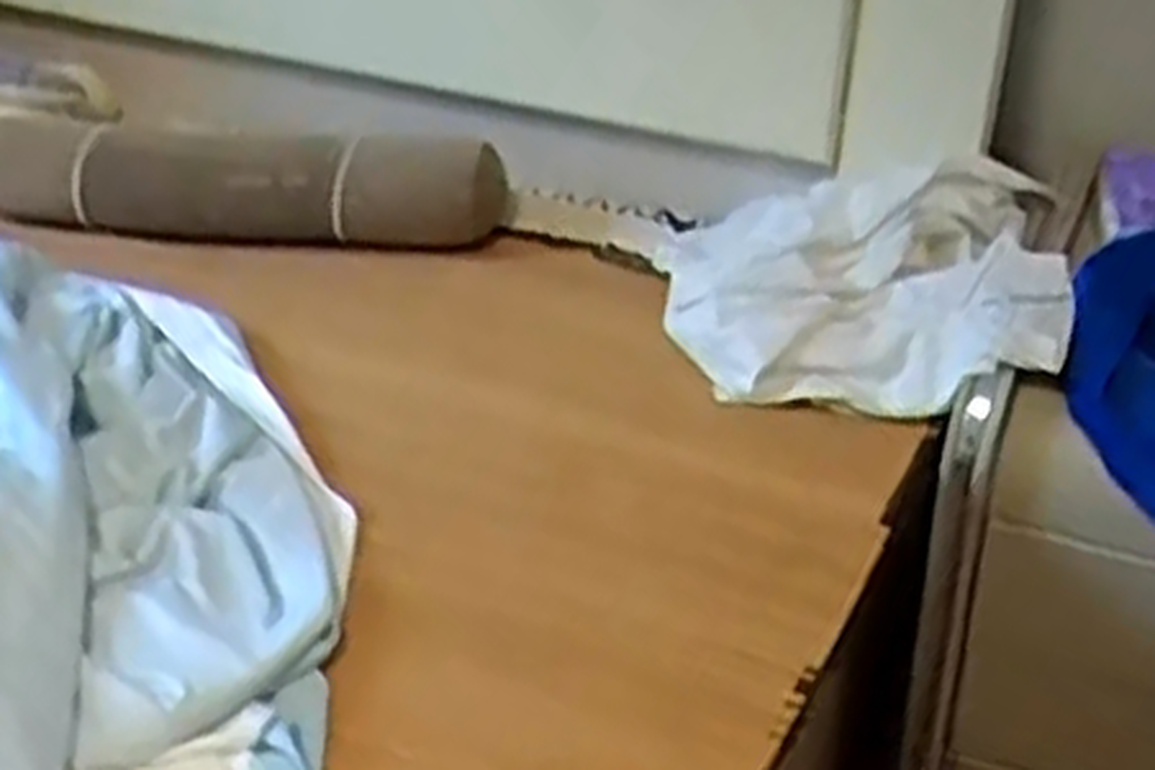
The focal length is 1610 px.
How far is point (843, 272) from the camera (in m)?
1.301
